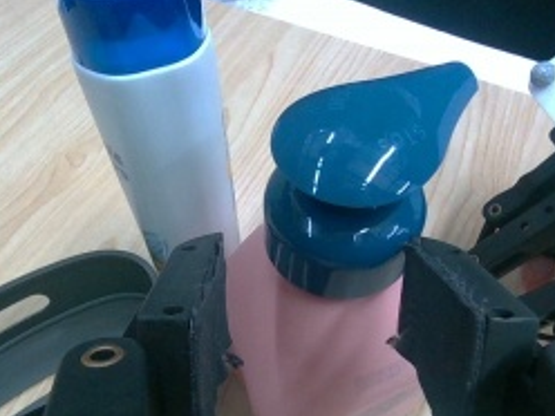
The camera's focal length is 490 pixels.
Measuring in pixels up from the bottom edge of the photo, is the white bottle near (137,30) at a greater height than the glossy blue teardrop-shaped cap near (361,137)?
Yes.
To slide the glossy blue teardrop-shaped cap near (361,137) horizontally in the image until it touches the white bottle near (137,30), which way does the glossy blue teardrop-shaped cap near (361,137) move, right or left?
Left.
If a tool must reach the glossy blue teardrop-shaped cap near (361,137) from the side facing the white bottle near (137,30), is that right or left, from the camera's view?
Left.
